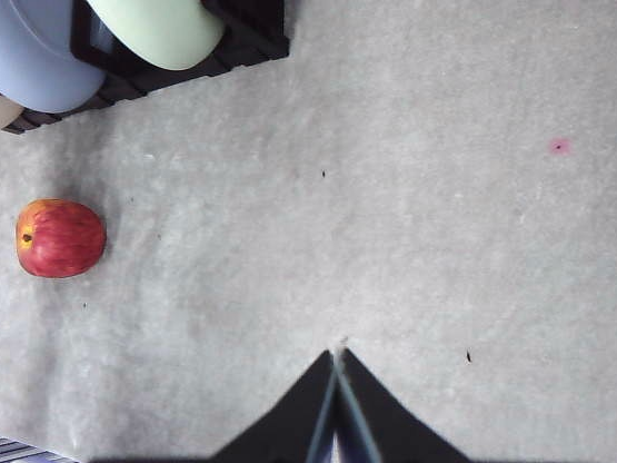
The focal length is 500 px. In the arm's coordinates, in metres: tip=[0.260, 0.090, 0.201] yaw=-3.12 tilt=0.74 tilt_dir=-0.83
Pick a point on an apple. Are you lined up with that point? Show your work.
Apple: at (59, 233)
Spot straight below the gripper: (502, 355)
Error right in the picture ~ -0.366 m
Error up in the picture ~ 0.101 m
Picture right, in the arm's axes = (cos(yaw), sin(yaw)) = (cos(-3.12), sin(-3.12)) = (-1.000, -0.022)
Picture up, in the arm's axes = (-sin(yaw), cos(yaw)) = (0.022, -1.000)
Move = error right * picture right + error up * picture up = -0.366 * (-1.000, -0.022) + 0.101 * (0.022, -1.000) = (0.368, -0.093) m
New position = tip + move = (0.260, 0.090) + (0.368, -0.093) = (0.628, -0.003) m
Length of the move = sqrt(0.368**2 + (-0.093)**2) = 0.380 m
Lined up (within 0.02 m)? 0.380 >= 0.02, so no
